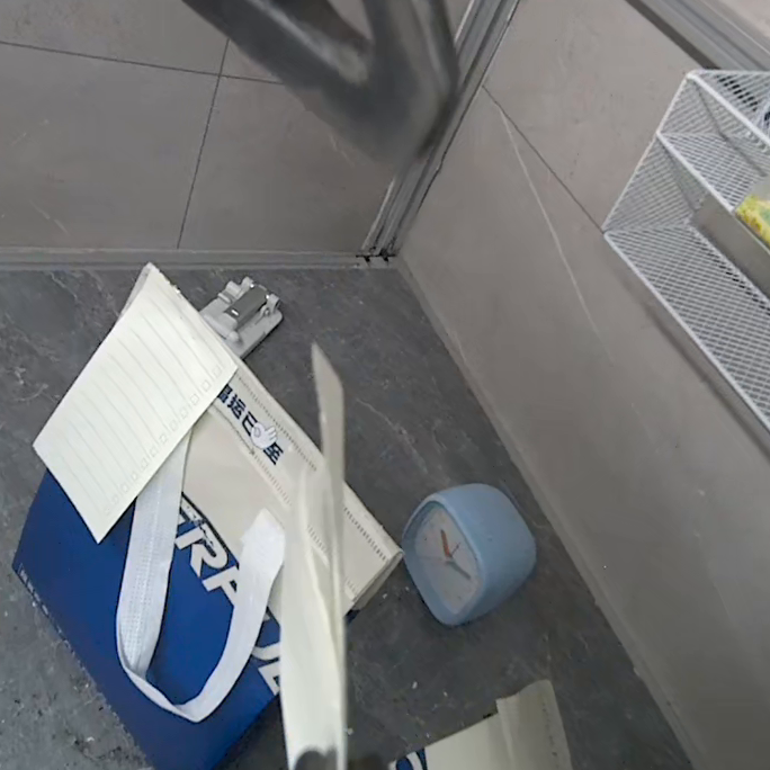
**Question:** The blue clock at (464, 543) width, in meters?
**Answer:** Approximately 0.104m.

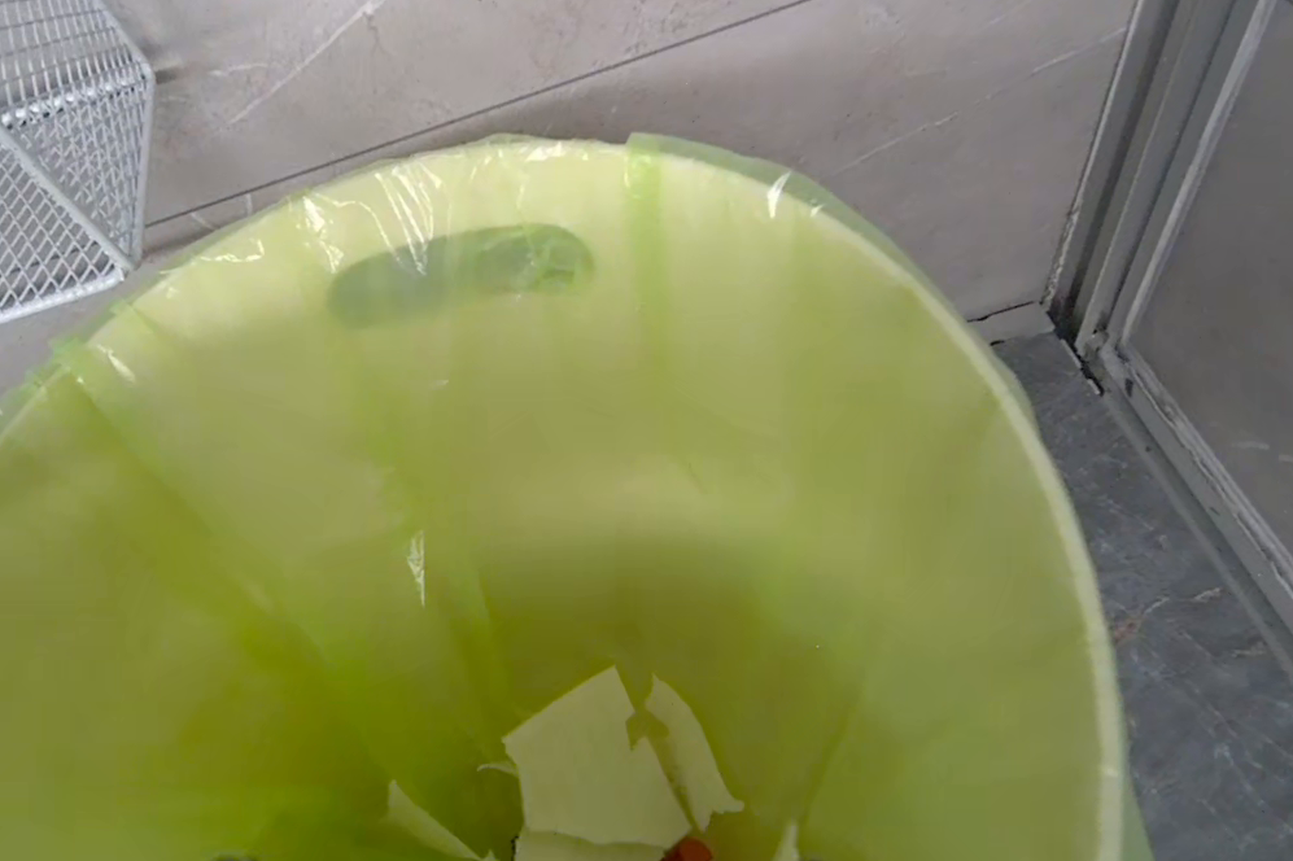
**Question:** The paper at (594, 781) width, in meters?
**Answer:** Approximately 0.059m.

